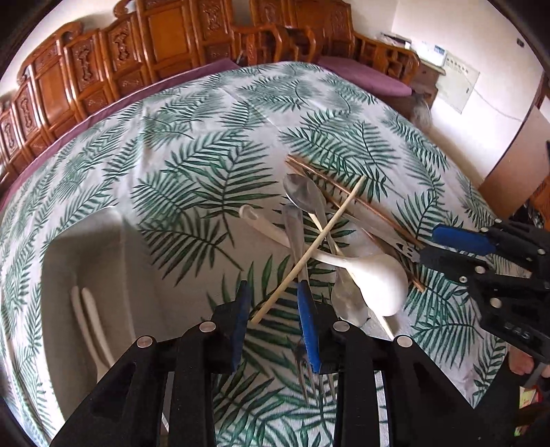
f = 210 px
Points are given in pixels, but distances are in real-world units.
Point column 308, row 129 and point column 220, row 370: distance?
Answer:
About 305 mm.
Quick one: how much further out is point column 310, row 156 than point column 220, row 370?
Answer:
About 186 mm.
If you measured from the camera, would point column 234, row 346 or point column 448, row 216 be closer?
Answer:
Point column 234, row 346.
